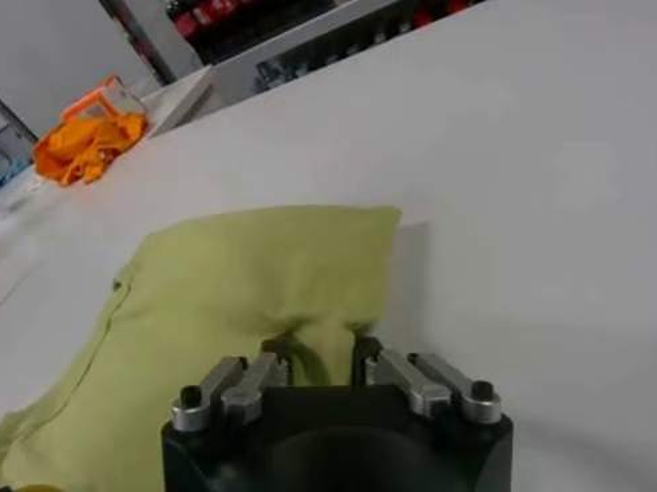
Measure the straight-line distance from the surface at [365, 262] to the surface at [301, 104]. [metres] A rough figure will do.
0.31 m
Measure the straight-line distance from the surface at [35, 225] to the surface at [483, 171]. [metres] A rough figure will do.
0.76 m
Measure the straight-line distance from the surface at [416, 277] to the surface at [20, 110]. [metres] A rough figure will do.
2.92 m
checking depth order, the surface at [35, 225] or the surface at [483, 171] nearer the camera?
the surface at [483, 171]
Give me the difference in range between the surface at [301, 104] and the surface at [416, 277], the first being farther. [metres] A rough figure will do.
0.26 m
